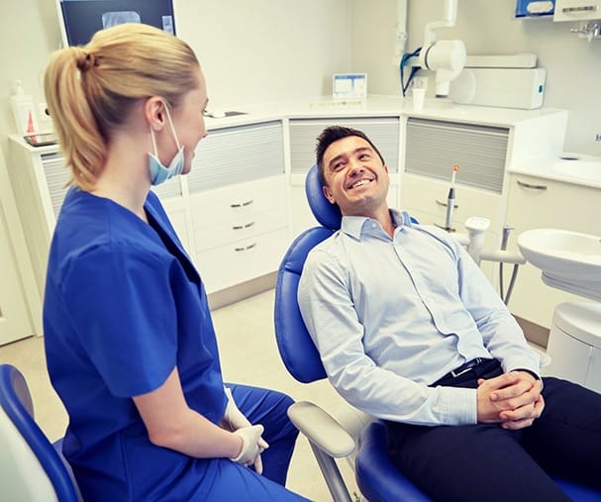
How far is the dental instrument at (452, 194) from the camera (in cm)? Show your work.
Edges: (454, 165), (448, 231)
Physical span ≈ 22.5 cm
Apparent span = √((454 - 448)² + (231 - 165)²) = 66 px
Focal length ≈ 500 px
Distance = focal length · physical span / apparent span = 500 · 22.5 / 66 = 170.5 cm
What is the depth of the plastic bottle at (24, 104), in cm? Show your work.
Edges: (17, 79), (28, 135)
Physical span ≈ 25.7 cm
Apparent span = √((28 - 17)² + (135 - 79)²) = 57 px
Distance = focal length · physical span / apparent span = 500 · 25.7 / 57 = 225.4 cm
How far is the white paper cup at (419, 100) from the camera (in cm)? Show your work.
Edges: (418, 87), (418, 110)
Physical span ≈ 12.0 cm
Apparent span = 110 - 87 = 23 px
Distance = focal length · physical span / apparent span = 500 · 12.0 / 23 = 260.9 cm
